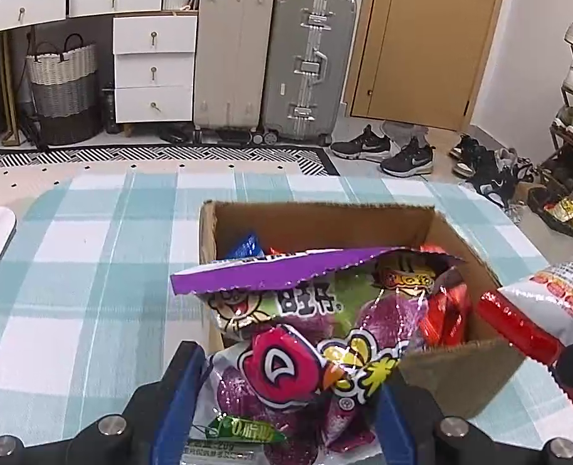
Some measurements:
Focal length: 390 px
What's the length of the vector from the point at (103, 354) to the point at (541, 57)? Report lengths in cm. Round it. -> I get 244 cm.
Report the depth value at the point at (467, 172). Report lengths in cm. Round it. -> About 177 cm.
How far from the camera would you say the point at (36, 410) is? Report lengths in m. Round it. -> That's 0.22 m.
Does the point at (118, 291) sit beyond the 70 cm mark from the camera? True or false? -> False
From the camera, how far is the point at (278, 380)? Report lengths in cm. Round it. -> Close to 10 cm.
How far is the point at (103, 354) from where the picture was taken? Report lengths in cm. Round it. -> Maybe 27 cm.
